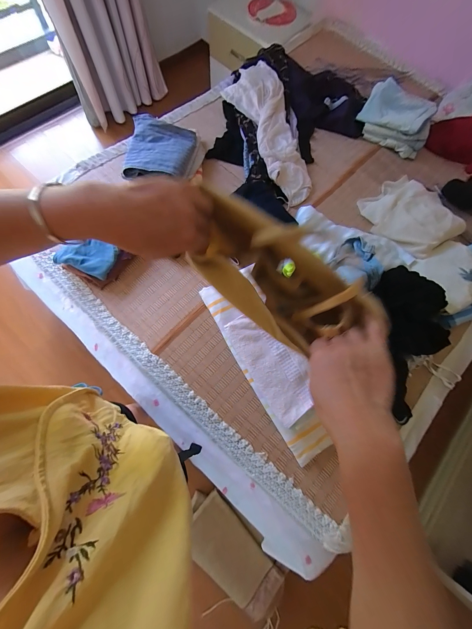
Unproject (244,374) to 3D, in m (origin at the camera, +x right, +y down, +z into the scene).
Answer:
(0.025, 0.177, 0.734)

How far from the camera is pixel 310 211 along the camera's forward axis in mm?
923

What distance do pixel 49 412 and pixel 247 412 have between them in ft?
1.712

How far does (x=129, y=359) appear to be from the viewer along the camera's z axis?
0.757m

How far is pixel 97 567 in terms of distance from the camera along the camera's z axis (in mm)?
174

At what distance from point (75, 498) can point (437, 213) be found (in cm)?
130.8

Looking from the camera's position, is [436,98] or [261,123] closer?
[261,123]

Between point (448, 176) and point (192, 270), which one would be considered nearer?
point (192, 270)

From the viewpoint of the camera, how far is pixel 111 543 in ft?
0.631

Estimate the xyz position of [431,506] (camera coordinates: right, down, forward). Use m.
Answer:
(0.930, 0.916, 1.178)

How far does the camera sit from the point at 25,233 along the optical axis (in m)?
0.234

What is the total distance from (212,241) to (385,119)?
4.055ft

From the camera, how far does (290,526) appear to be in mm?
677

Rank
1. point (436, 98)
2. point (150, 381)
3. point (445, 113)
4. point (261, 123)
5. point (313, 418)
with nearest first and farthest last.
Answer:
point (313, 418), point (150, 381), point (261, 123), point (445, 113), point (436, 98)

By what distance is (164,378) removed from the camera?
0.738m

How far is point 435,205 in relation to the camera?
96.0 centimetres

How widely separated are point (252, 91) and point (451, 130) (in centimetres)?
89.9

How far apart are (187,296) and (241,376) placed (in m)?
0.306

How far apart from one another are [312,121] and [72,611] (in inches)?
57.87

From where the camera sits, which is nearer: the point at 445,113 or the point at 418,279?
the point at 418,279

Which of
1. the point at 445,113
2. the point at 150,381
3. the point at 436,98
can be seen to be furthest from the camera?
the point at 436,98

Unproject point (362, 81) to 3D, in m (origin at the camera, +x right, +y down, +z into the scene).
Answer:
(0.648, -1.194, 1.268)

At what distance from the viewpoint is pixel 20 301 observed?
1.170m
